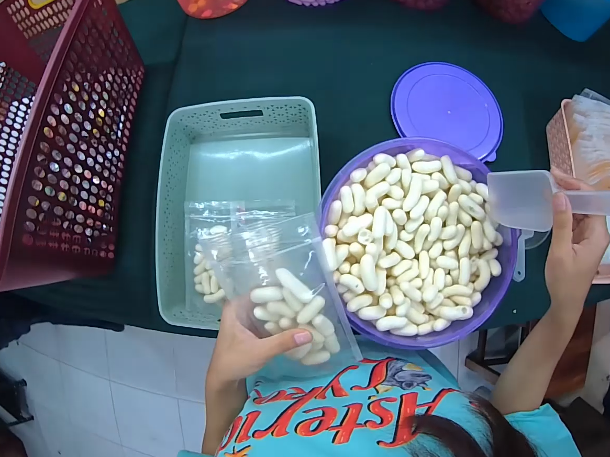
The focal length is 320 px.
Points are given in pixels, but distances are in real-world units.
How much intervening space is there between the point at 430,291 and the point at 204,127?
0.414 m

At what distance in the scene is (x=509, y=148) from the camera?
0.469 metres

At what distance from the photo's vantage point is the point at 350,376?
294 millimetres

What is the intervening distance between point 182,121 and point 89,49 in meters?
0.198

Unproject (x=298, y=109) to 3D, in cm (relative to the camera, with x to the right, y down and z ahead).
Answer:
(-1.1, -17.6, 45.4)

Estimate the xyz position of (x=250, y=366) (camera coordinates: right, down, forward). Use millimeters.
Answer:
(-49, 123, 264)

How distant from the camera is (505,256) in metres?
0.293

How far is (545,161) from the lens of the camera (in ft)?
1.469

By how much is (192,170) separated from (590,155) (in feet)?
2.148

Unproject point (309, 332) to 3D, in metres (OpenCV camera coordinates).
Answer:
(0.003, 0.087, 0.258)

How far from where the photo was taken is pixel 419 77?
0.478 metres

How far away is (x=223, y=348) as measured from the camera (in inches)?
10.72

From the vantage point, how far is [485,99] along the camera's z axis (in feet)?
1.514

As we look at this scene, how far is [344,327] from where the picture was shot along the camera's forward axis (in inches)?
11.11

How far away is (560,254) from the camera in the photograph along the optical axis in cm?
19.4

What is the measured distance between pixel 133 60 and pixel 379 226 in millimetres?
554
